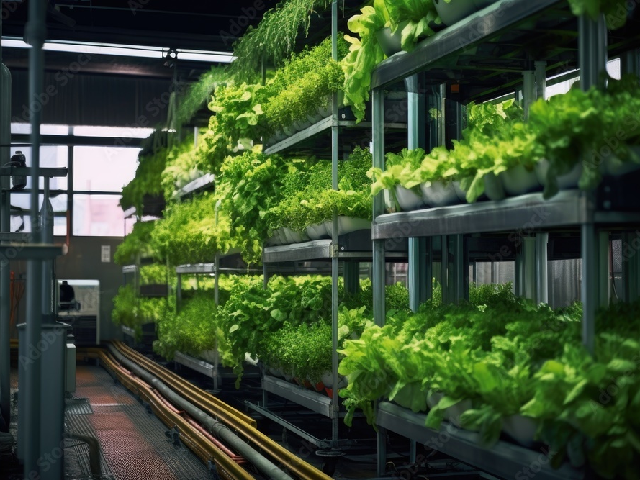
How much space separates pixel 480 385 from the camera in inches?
126

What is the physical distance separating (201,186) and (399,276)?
3.90m

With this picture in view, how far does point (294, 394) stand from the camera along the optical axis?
6321 millimetres

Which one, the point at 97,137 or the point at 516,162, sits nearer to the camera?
the point at 516,162

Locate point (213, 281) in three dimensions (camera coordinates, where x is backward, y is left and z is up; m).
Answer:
(-10.43, 1.37, -0.54)

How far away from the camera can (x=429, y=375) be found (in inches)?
150

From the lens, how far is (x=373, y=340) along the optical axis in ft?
14.2

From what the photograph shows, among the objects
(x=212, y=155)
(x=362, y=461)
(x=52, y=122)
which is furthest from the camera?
(x=52, y=122)

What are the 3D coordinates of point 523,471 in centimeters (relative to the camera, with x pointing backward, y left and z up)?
(-314, -79, -90)

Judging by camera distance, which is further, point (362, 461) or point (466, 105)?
point (362, 461)

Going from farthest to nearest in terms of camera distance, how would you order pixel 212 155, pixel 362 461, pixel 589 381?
pixel 212 155
pixel 362 461
pixel 589 381

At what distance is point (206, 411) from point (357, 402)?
3341 mm

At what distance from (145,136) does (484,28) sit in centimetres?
1349

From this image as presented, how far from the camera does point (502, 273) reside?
10.8 meters

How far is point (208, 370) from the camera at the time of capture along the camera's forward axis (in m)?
9.24

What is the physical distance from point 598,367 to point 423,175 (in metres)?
1.47

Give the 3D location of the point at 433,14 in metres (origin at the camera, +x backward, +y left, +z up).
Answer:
(-3.97, -0.56, 1.11)

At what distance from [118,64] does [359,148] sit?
6769 mm

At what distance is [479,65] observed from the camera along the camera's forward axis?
4247 millimetres

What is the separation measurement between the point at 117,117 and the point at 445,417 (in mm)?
12350

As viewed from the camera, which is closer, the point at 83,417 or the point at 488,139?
the point at 488,139

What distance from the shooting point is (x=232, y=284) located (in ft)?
28.6

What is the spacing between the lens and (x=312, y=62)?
5939 mm
